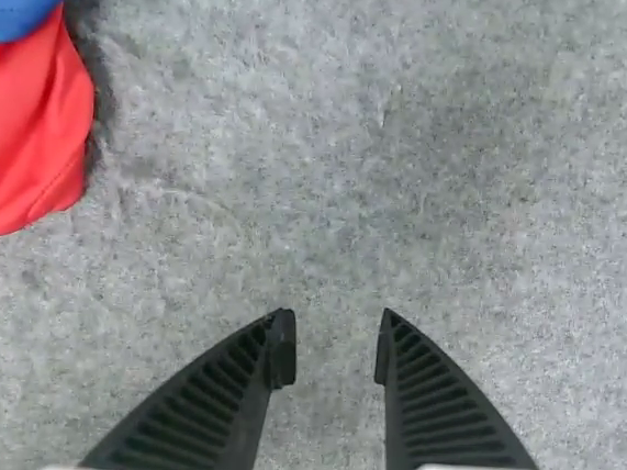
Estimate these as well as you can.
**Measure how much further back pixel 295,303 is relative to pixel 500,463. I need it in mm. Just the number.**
168

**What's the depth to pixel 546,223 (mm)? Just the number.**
255

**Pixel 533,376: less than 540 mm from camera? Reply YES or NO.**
YES

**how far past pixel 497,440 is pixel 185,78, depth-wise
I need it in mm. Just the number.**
144

